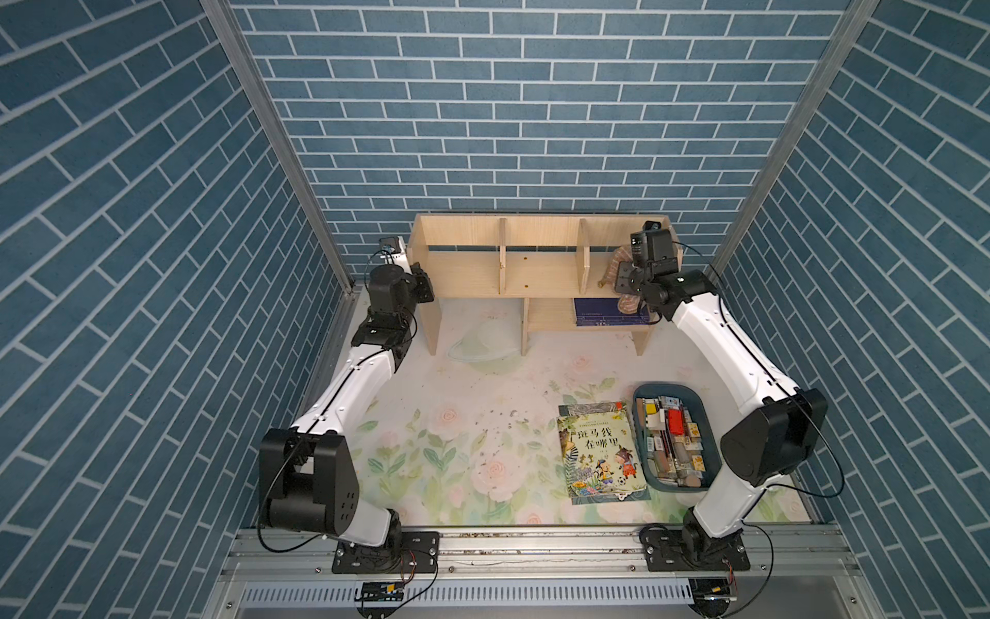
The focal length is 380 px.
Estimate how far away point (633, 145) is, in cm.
92.7
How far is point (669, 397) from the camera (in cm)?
94.2
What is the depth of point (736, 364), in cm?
50.2
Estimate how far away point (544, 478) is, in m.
0.846
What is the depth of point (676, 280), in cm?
58.9
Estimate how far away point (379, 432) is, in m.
0.915
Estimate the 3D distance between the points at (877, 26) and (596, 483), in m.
1.036
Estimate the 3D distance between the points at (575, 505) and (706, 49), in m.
0.981
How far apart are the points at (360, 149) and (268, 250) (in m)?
0.324
